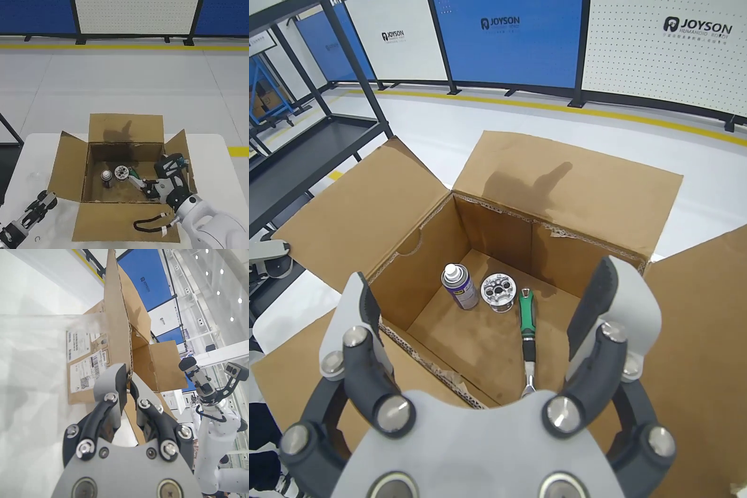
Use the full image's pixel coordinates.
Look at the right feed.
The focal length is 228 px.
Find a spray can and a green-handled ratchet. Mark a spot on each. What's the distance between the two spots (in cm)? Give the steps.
Spray can: at (459, 287), depth: about 34.6 cm
Green-handled ratchet: at (526, 325), depth: about 36.1 cm
Offset in the image plane: about 12.2 cm
Depth offset = 36.1 - 34.6 = 1.5 cm
Total distance = sqrt(offset in the image plane^2 + depth offset^2) = sqrt(12.2^2 + 1.5^2) = 12.3 cm
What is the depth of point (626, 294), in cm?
7.9
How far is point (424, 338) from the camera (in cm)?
40.2
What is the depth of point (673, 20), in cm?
129.1
